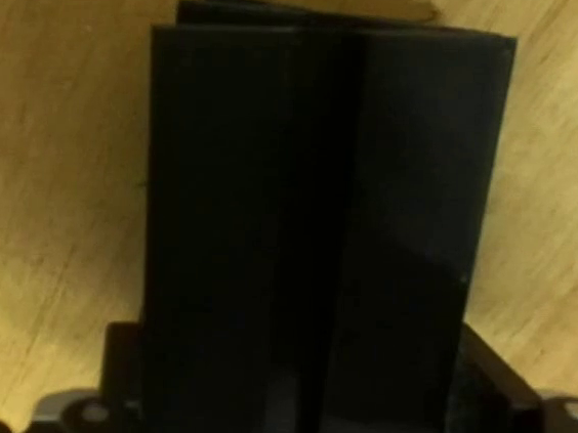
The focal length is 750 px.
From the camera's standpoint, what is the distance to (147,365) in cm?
14.5

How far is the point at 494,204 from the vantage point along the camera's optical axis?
201 millimetres

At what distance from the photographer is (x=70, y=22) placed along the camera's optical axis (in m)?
0.174

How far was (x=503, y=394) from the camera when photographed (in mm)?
139

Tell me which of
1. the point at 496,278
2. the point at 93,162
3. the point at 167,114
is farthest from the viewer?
the point at 496,278

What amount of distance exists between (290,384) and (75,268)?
6.8 cm

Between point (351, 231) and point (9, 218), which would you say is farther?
point (9, 218)

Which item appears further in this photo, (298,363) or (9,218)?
(9,218)

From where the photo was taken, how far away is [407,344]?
0.508 ft

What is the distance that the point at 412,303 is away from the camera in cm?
15.2

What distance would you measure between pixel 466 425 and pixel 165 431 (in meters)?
0.059

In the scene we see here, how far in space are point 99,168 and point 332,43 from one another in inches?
2.79

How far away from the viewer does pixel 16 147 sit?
0.181 meters

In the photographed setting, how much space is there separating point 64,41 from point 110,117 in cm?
2.1

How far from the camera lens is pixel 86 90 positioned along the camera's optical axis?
17.9cm

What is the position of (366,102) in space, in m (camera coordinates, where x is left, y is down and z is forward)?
(-0.013, -0.020, 0.139)

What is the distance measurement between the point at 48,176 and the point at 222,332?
69mm

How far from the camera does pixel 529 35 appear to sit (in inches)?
7.43

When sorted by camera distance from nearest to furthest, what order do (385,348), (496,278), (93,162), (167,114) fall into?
(167,114), (385,348), (93,162), (496,278)

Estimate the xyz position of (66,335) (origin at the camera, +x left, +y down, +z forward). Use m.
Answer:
(0.060, 0.032, 0.197)

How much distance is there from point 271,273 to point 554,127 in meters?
0.090

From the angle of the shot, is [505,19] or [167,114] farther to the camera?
[505,19]

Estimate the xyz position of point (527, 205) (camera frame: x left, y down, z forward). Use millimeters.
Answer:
(-58, -2, 202)
